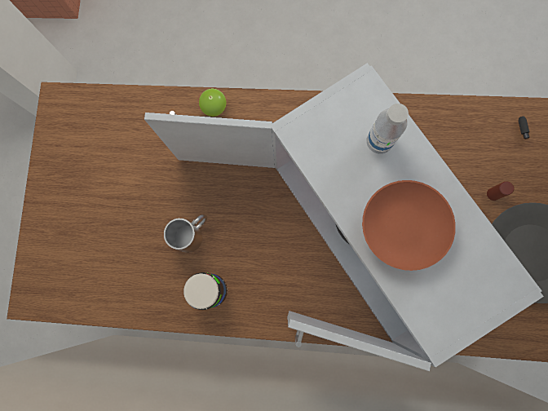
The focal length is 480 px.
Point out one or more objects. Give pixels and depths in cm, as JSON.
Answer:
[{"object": "plug", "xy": [523, 127], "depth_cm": 115.7}, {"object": "mug", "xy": [183, 234], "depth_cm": 114.6}, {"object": "jar", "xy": [205, 290], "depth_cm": 98.2}, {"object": "cylinder", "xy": [500, 191], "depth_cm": 108.0}]

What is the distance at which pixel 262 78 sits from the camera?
6.791ft

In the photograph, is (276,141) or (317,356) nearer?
(276,141)

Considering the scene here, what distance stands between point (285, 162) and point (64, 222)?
0.56 metres

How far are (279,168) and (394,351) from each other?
515 millimetres

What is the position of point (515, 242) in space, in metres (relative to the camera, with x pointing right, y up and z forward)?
(0.550, -0.084, 1.125)

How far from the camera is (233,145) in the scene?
100.9 centimetres

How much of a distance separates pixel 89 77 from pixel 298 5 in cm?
98.1

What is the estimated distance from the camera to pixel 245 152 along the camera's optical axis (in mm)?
1058

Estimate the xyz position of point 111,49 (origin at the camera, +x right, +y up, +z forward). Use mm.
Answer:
(-732, 703, 2112)

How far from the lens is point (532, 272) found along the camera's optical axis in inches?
43.83

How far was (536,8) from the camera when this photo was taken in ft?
6.86

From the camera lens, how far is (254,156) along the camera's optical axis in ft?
3.54

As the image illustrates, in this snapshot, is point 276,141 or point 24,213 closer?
point 276,141

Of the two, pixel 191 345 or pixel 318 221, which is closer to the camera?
pixel 318 221

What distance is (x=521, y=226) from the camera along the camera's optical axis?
44.54 inches

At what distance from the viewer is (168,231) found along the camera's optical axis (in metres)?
1.07

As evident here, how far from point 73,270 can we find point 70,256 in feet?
0.12
